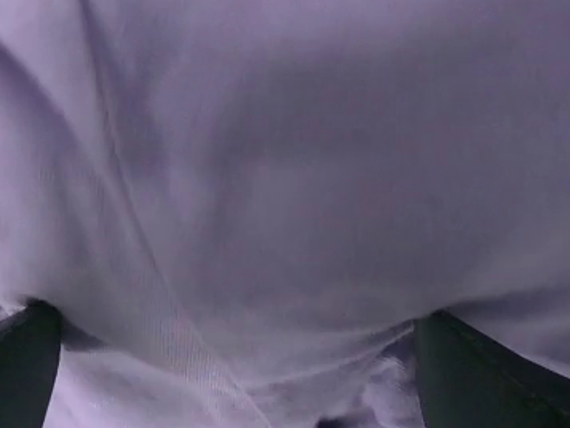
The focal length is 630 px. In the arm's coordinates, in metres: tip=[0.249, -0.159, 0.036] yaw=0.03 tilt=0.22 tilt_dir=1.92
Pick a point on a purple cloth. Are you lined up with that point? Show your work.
Purple cloth: pixel (254, 114)
Where the gripper would land: (233, 317)
Error right in the image ≈ 0.006 m
Error up in the image ≈ 0.055 m
Image right, in the arm's axes = (cos(yaw), sin(yaw)) = (cos(0.03), sin(0.03)) = (1.000, 0.030)
Image up, in the arm's axes = (-sin(yaw), cos(yaw)) = (-0.030, 1.000)
Move = error right × image right + error up × image up = 0.006 × (1.000, 0.030) + 0.055 × (-0.030, 1.000) = (0.004, 0.055) m
Goal = tip + move = (0.249, -0.159) + (0.004, 0.055) = (0.253, -0.104) m
Length of the move = √(0.004² + 0.055²) = 0.055 m
Lined up (within 0.02 m)? 0.055 ≥ 0.02, so no
